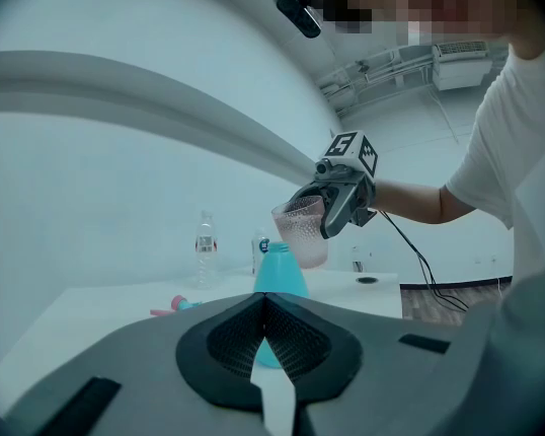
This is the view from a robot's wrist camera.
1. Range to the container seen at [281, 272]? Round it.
Approx. 16 cm
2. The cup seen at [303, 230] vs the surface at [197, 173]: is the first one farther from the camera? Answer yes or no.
No
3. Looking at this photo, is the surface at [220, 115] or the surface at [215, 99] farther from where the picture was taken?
The surface at [220, 115]
